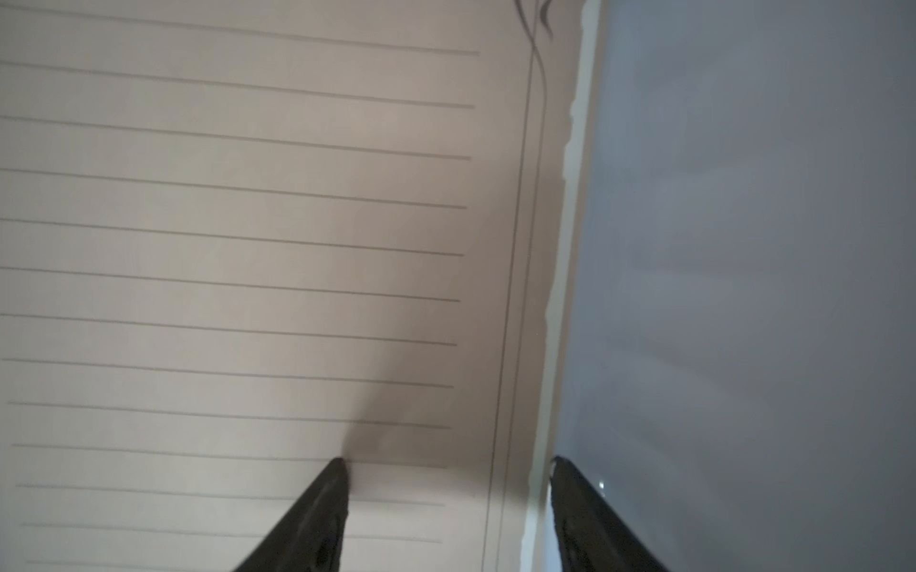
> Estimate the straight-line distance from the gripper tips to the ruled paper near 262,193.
Estimated at 8.9 centimeters.
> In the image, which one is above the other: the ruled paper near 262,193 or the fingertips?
The ruled paper near 262,193 appears above the fingertips in the image.
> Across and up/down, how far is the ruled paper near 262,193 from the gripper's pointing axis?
Move the gripper 4.9 centimeters to the left and 7.1 centimeters up.
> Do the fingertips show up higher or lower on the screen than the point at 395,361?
The fingertips are lower in the camera image.
